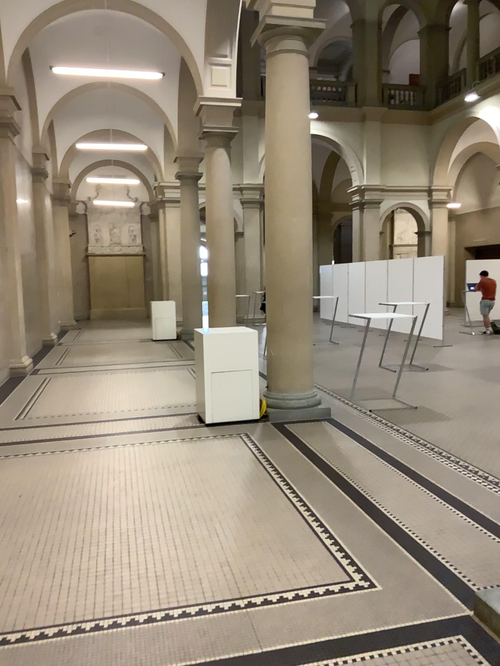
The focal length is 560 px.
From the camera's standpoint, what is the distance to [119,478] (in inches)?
170

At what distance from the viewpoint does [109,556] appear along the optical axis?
3.13 m

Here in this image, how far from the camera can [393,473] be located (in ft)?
14.1

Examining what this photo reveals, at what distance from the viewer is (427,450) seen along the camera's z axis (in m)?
4.82

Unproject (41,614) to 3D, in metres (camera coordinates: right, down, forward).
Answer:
(-0.98, 1.37, 2.63)

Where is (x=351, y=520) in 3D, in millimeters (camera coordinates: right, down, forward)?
(652, 1237, 3535)

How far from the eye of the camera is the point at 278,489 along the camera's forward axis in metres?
4.07

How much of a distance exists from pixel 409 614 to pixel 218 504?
5.20 ft

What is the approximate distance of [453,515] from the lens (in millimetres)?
3557

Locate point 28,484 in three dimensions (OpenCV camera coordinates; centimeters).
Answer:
(-168, 120, 423)

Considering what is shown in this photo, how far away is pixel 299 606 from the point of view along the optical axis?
2.64 meters

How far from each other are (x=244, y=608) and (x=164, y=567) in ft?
1.92

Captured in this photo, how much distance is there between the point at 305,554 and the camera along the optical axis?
3.13 meters

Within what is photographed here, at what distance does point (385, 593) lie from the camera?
2.73m
